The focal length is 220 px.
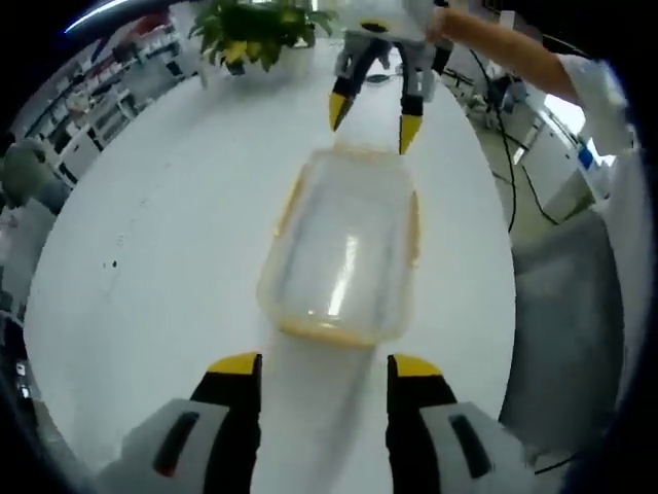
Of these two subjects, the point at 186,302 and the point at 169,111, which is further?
the point at 169,111

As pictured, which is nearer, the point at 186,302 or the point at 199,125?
the point at 186,302

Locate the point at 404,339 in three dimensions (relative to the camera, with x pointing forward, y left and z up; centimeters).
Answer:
(20.0, -8.2, -8.6)

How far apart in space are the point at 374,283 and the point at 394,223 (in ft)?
0.276

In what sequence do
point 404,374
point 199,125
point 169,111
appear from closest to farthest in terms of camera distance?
point 404,374, point 199,125, point 169,111

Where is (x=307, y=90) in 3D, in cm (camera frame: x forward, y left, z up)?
(44.1, 4.4, 42.7)

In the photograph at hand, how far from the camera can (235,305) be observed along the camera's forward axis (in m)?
0.209

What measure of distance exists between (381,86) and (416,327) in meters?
0.632

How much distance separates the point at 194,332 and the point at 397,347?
0.213 metres

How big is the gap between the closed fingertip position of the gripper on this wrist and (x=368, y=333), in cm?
9.4

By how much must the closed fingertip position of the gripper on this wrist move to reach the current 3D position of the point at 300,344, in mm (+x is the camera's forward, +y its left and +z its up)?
(72, 21, -35)

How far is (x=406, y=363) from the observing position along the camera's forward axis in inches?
3.71

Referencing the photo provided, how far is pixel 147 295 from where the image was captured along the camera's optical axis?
0.205 metres

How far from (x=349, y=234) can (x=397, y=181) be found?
122 mm

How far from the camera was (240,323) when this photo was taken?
20.1 centimetres

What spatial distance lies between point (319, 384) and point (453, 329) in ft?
0.515

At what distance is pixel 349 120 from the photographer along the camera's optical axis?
14.36 inches

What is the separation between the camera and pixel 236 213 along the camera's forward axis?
0.853 ft

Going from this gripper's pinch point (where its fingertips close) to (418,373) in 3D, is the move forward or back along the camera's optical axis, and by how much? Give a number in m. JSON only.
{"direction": "back", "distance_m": 0.041}

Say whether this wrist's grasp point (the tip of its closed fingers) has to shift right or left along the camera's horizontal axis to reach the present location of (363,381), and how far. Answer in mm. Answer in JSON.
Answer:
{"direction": "right", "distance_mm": 40}

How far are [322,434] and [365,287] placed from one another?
0.160m

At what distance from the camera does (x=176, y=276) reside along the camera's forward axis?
219mm

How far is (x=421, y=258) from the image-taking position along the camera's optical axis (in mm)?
239

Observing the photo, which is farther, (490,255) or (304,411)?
(490,255)

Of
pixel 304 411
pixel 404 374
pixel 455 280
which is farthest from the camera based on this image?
pixel 455 280

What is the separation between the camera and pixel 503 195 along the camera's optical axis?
140.6 cm

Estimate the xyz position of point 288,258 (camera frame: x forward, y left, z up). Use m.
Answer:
(0.235, 0.040, -0.004)
